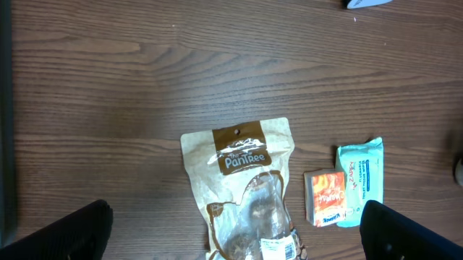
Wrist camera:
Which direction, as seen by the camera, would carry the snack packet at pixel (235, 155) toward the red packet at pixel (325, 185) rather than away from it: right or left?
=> Right
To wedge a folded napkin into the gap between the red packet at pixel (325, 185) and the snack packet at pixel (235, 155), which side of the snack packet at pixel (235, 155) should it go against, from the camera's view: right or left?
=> Right
